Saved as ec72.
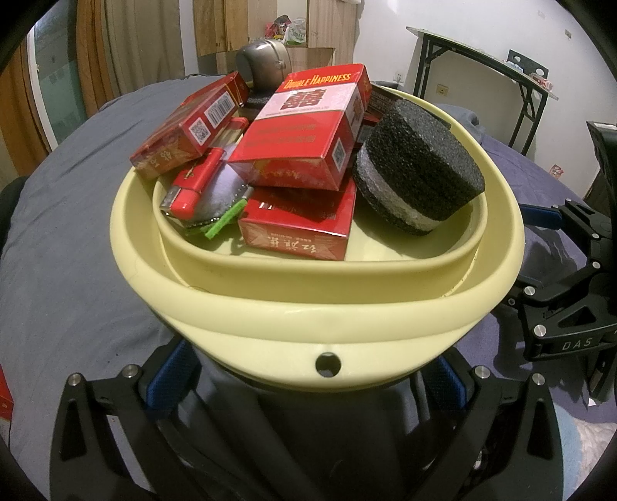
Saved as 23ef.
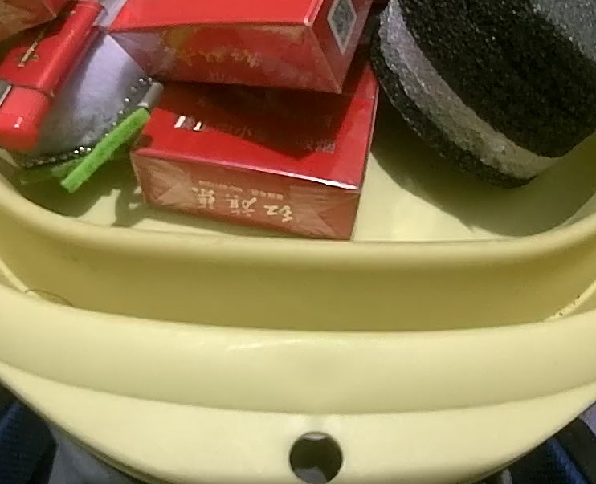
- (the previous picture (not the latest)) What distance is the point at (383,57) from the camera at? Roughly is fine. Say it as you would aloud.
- fifty-three inches
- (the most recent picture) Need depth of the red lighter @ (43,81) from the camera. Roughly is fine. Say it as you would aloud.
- six inches
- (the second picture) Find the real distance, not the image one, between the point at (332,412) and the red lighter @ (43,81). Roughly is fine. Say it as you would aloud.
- six inches
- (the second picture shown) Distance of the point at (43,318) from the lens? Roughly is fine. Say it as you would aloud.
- three inches
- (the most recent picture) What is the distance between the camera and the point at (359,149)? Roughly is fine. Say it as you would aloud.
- six inches
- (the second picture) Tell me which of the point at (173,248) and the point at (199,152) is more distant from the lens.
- the point at (199,152)
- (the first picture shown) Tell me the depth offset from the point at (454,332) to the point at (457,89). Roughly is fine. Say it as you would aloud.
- forty-seven inches
